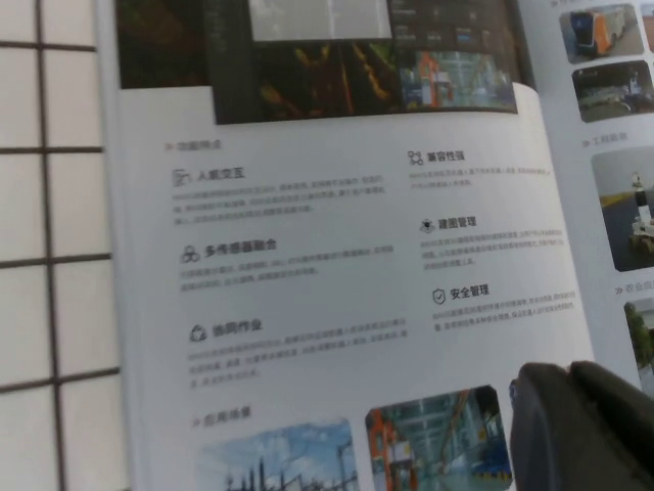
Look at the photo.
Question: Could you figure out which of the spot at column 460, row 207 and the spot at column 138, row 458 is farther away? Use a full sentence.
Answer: Of the spot at column 460, row 207 and the spot at column 138, row 458, the camera is farther from the spot at column 460, row 207.

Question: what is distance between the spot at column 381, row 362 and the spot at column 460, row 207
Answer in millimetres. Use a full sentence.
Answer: Measured in 3D, the distance from the spot at column 381, row 362 to the spot at column 460, row 207 is 77 mm.

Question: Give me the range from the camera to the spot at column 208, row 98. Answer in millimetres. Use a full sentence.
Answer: The distance from the camera to the spot at column 208, row 98 is 246 mm.

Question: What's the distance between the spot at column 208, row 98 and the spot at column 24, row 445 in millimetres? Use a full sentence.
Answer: Taking depth into account, the spot at column 208, row 98 and the spot at column 24, row 445 are 145 mm apart.

